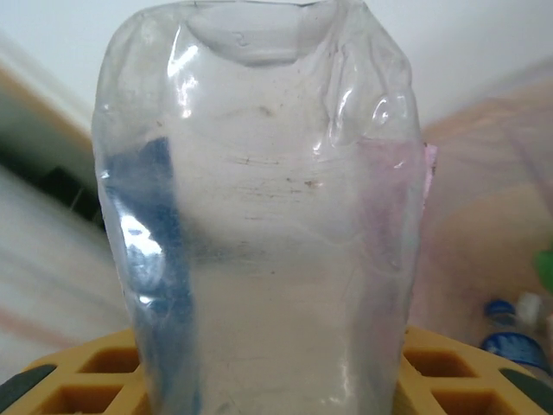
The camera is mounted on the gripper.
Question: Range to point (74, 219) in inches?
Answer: Around 34.3 inches.

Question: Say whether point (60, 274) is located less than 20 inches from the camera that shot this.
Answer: Nope.

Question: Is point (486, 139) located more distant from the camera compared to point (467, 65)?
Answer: Nope.

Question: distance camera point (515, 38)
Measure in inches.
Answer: Around 15.7 inches.

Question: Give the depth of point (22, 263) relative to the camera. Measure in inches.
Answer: Around 30.2 inches.

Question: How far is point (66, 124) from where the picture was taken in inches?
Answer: Around 26.6 inches.

